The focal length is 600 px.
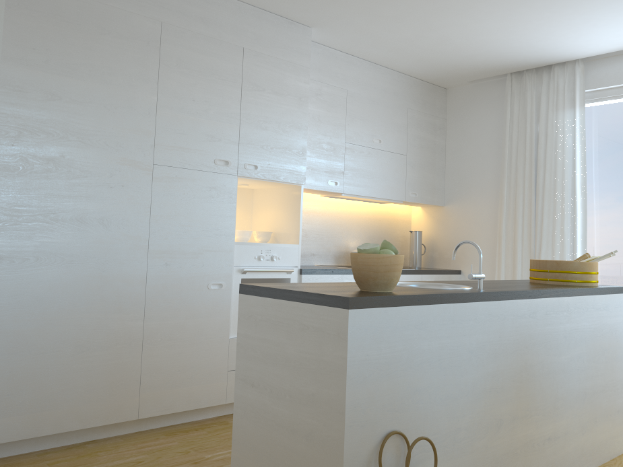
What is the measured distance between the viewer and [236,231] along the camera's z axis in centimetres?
422

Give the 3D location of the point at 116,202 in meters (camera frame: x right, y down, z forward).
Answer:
(-1.08, -0.17, 3.28)

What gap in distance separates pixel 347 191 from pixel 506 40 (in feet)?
5.43

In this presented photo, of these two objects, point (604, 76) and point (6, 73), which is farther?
point (604, 76)

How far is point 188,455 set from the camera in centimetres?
315

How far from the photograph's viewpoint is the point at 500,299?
2597 mm

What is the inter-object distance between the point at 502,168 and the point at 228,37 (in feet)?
9.04

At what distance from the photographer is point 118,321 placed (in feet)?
10.8

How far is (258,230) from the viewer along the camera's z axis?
4.59 metres

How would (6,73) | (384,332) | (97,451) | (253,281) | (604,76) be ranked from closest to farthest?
(384,332), (6,73), (97,451), (253,281), (604,76)

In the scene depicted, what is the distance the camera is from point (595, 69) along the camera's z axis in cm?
477

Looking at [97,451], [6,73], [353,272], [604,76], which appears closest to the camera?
[353,272]

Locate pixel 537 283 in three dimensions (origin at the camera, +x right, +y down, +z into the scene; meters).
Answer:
(1.30, 0.29, 3.48)

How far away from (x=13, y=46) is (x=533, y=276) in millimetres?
3127

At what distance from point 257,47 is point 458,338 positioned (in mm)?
2464

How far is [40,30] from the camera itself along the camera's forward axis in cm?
298

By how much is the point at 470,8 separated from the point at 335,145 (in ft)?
4.77

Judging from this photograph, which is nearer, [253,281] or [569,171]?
[253,281]

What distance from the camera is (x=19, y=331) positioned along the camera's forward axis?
9.69ft

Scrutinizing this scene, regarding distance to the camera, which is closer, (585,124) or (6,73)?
(6,73)

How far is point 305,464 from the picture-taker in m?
2.07

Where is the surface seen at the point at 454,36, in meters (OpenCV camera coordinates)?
(1.06, -1.46, 4.34)

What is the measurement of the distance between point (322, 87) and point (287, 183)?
958mm
